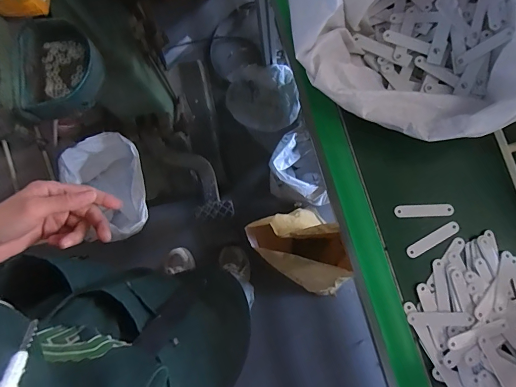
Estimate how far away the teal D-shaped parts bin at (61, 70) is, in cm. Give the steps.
Edge pixels: (59, 19), (59, 119)
True size ≈ 16.2 cm
Size in the image = 119 - 19 = 100 px
Focal length ≈ 350 px
Depth = focal length * true size / size in the image = 350 * 16.2 / 100 = 56.7 cm
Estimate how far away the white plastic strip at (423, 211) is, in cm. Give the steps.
Edge pixels: (393, 212), (454, 210)
True size ≈ 9.2 cm
Size in the image = sqrt((454 - 393)^2 + (212 - 210)^2) = 61 px
Depth = focal length * true size / size in the image = 350 * 9.2 / 61 = 52.8 cm
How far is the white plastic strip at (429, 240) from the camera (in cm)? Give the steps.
Edge pixels: (407, 256), (458, 224)
True size ≈ 8.9 cm
Size in the image = sqrt((458 - 407)^2 + (256 - 224)^2) = 60 px
Depth = focal length * true size / size in the image = 350 * 8.9 / 60 = 51.9 cm
